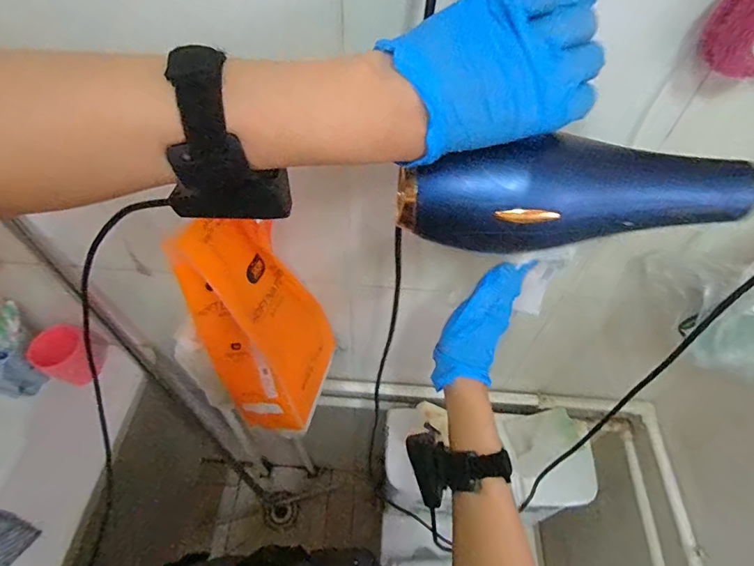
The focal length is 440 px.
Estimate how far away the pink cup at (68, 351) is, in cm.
73.6
